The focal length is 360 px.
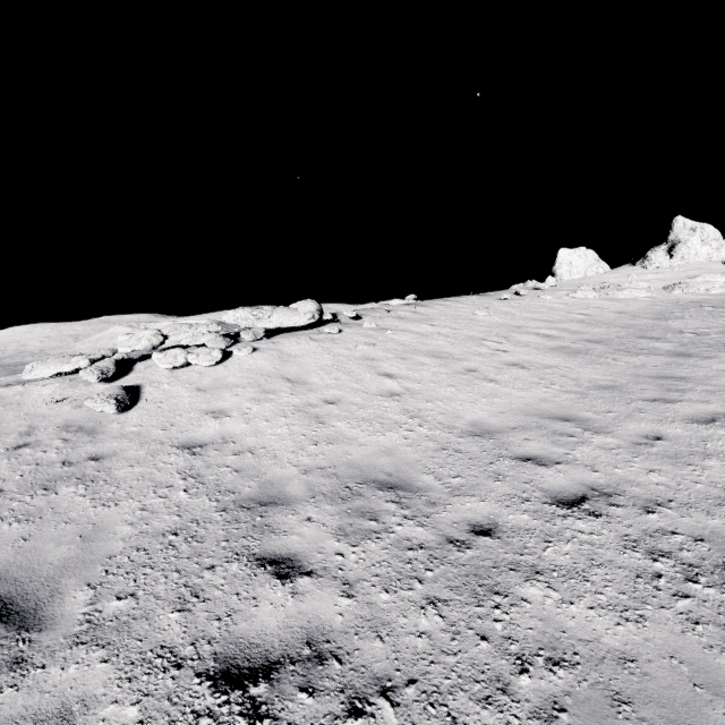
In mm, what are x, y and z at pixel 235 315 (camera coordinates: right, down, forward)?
(-4309, -1590, 12258)

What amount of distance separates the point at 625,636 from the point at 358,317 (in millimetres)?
13188

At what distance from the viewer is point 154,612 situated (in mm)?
3244

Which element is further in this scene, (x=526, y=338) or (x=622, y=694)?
(x=526, y=338)

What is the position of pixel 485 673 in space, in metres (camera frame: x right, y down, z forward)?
(0.94, 2.38, 2.77)

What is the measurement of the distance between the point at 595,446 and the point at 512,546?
3106 millimetres

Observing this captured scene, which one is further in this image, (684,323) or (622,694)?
(684,323)

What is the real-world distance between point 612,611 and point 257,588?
325 centimetres

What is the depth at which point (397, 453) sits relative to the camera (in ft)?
20.0

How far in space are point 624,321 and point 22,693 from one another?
1750cm

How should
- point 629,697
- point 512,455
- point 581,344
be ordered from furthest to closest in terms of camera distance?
point 581,344 → point 512,455 → point 629,697

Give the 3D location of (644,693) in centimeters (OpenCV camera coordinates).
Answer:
(201, 237, 259)

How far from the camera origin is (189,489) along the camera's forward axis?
507 centimetres

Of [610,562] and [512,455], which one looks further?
[512,455]

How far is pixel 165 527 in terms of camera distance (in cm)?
434

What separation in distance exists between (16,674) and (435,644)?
3.22 metres

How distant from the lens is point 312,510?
468 centimetres

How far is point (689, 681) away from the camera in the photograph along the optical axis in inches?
104

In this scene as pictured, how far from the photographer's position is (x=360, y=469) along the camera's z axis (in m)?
5.64

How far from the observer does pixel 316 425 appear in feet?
22.5

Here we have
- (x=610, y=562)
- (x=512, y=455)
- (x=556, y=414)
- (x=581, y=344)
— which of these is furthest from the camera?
(x=581, y=344)

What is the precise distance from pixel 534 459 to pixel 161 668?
17.3 feet

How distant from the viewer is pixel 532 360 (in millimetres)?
10406
